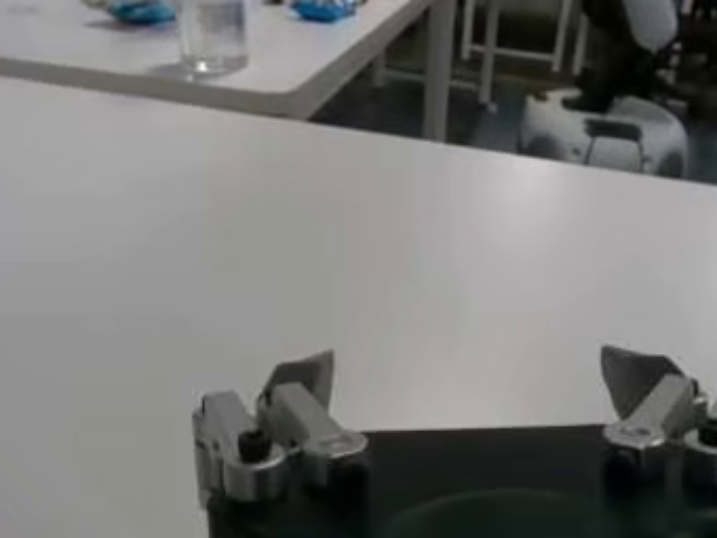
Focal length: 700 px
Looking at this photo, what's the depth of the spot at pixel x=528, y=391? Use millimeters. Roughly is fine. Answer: About 344 mm.
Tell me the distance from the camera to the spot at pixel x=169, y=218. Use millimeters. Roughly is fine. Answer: About 497 mm.
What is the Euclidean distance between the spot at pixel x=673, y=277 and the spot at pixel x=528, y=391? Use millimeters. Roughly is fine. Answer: About 160 mm.
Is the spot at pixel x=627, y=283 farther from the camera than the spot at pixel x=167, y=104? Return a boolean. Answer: False
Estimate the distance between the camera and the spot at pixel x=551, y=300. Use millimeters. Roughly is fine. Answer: About 410 mm.
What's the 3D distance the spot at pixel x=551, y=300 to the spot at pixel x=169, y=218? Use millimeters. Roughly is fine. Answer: About 260 mm.
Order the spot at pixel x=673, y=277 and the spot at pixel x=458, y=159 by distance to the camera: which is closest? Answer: The spot at pixel x=673, y=277.
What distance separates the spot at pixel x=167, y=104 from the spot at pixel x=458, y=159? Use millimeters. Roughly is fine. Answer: About 279 mm.
